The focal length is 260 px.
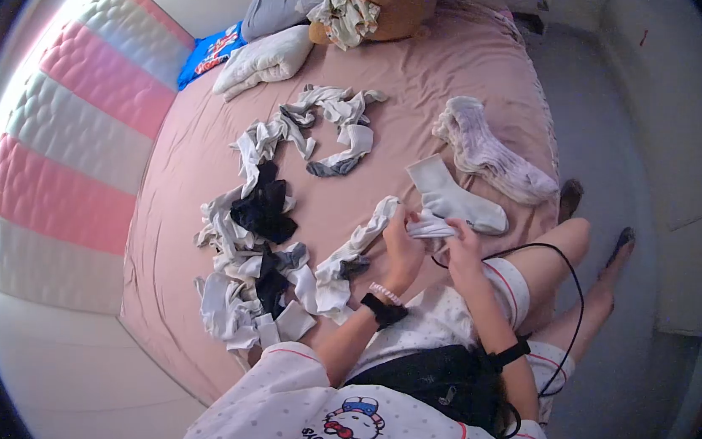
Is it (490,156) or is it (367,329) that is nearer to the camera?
(367,329)

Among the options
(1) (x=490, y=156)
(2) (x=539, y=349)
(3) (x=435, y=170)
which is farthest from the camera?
(3) (x=435, y=170)

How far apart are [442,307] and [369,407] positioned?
0.236 metres

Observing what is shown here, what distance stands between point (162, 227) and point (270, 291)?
676mm

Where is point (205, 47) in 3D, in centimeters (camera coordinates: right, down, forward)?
(-85.7, -99.2, 107.8)

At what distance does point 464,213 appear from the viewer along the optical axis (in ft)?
1.568

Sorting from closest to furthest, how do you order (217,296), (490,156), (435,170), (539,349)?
(539,349), (490,156), (435,170), (217,296)

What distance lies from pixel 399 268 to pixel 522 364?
0.253m

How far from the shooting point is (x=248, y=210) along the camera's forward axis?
25.36 inches

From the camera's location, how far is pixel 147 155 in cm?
107.5

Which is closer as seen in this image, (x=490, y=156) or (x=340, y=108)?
(x=490, y=156)

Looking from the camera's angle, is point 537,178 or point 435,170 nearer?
point 537,178

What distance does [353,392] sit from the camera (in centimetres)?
21.9

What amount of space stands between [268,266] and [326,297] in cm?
16.2

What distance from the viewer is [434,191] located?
0.509 metres

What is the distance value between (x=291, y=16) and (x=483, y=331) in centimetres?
115.3

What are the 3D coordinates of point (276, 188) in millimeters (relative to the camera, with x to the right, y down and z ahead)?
(-200, -82, 670)

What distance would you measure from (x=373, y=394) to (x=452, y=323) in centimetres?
20.2

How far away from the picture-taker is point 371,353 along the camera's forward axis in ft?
1.237

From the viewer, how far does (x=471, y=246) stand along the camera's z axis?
372 millimetres

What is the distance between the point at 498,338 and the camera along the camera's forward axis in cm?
30.3

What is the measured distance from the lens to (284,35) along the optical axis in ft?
2.506

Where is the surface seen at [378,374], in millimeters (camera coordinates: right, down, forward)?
(41, 244, 356)
